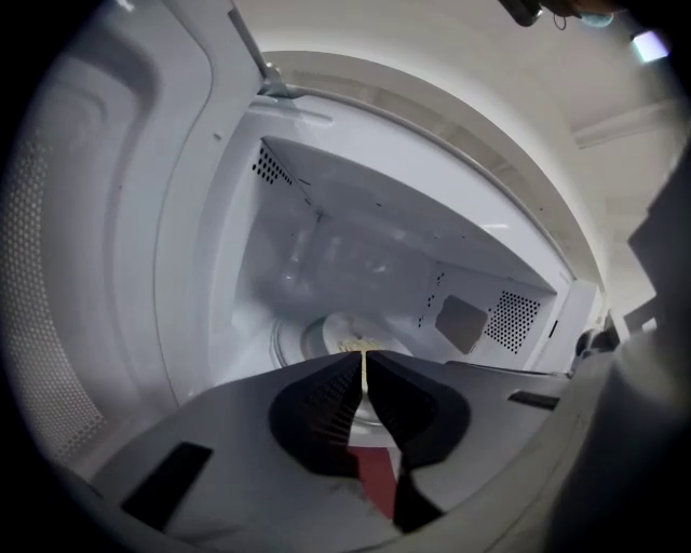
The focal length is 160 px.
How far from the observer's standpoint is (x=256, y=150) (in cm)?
6.6

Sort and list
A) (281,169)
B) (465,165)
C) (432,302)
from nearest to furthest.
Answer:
1. (465,165)
2. (281,169)
3. (432,302)

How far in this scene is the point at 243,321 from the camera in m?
0.150

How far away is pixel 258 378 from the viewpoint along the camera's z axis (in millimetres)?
64

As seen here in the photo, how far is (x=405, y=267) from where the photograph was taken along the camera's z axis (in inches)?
13.48

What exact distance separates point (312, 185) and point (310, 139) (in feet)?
0.235

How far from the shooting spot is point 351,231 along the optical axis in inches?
12.64

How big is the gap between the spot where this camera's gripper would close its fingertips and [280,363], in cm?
9.8

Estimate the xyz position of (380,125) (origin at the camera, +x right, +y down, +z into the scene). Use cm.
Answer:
(1.4, -7.5, 6.5)

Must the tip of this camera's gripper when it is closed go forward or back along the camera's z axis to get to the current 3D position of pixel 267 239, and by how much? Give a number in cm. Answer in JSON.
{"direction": "forward", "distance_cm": 5.8}

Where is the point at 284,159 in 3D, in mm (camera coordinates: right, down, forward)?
(-44, -73, 87)

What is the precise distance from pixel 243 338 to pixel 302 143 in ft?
0.573

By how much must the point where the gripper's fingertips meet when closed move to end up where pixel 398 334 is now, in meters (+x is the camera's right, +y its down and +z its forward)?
(0.089, 0.077, 0.219)

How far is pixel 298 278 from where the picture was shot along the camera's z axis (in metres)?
0.315

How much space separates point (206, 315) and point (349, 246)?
0.276 m

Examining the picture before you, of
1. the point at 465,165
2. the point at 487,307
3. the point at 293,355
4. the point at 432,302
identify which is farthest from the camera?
the point at 432,302

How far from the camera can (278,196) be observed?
0.114 m

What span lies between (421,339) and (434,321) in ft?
0.164

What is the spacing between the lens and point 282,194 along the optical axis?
12.0 centimetres

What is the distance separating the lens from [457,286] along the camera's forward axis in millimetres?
270

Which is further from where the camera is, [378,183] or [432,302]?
[432,302]

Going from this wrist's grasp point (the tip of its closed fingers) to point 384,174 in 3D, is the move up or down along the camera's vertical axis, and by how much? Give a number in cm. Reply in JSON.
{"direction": "up", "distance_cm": 10.1}

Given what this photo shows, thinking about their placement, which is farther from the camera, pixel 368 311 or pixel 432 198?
pixel 368 311

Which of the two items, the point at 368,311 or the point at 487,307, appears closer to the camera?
the point at 487,307

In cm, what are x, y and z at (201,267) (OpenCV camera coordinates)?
(-7.7, -0.3, 6.5)

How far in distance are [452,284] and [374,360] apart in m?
0.261

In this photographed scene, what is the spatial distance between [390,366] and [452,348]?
20.7 cm
